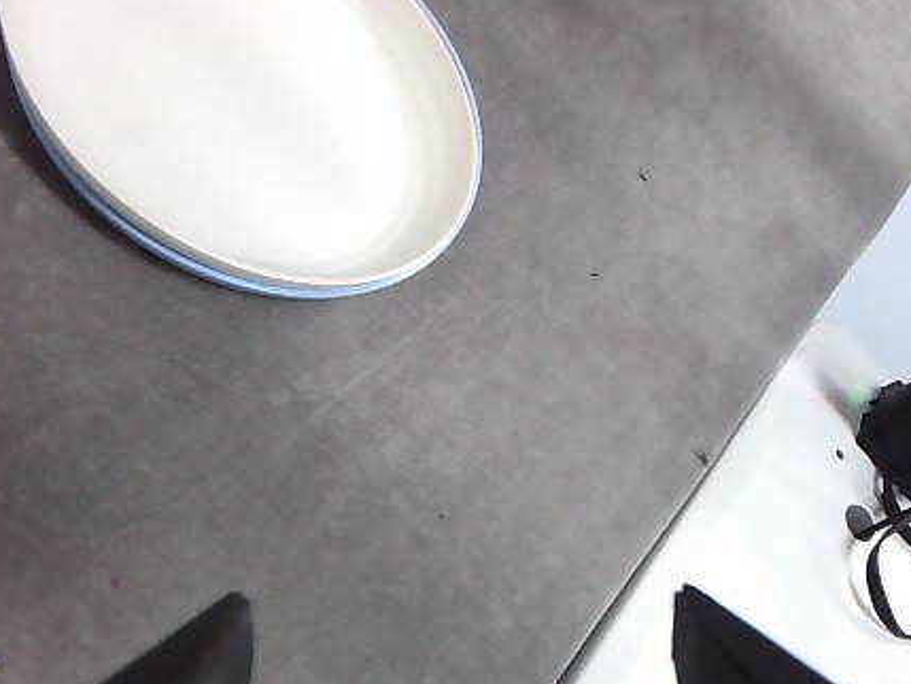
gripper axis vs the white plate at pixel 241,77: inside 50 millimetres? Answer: No
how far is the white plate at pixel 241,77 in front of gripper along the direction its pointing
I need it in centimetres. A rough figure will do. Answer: 33 centimetres
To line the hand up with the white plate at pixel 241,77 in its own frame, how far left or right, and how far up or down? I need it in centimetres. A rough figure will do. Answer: Left by 10 centimetres and up by 5 centimetres
